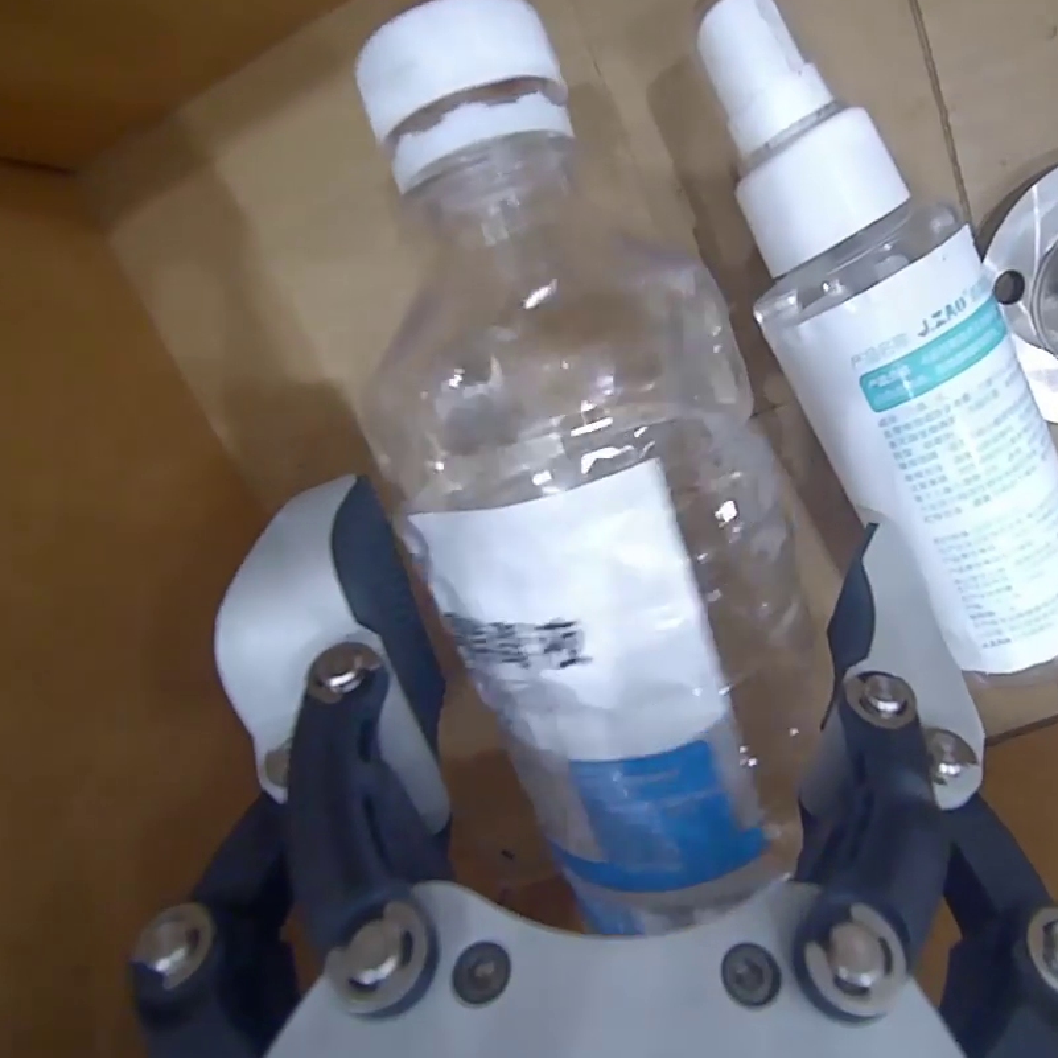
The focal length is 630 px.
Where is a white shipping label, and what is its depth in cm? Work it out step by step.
Location: (912, 388)
Edge pixels: (866, 516), (1047, 424)
Span in pixels = √((1047 - 866)² + (516 - 424)²) = 203 px
Real span ≈ 3.7 cm
Distance = focal length · real span / span in pixels = 630 · 3.7 / 203 = 11.5 cm
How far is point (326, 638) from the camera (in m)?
0.082
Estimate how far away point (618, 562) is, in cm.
9.1
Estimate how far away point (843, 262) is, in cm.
11.0
